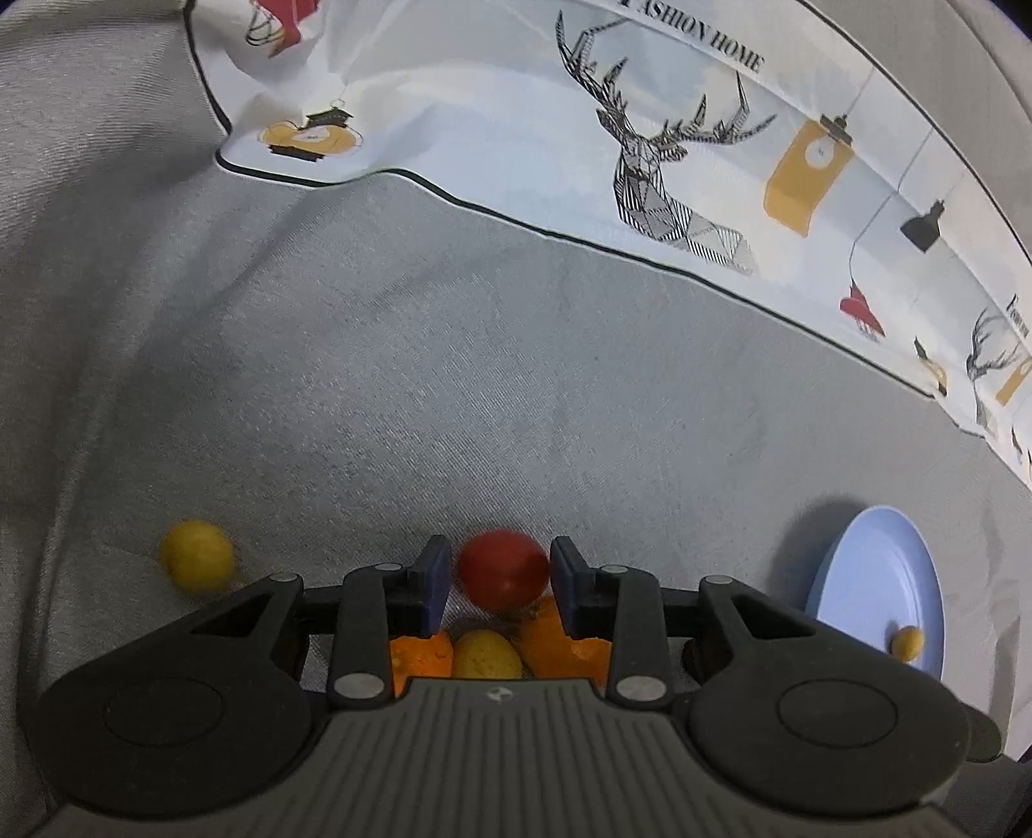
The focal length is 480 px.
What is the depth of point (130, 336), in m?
0.166
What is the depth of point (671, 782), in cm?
4.2
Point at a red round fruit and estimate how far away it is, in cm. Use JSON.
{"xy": [503, 568], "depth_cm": 14.7}
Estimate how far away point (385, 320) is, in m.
0.199
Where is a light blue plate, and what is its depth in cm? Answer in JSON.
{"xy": [876, 583], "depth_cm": 24.0}
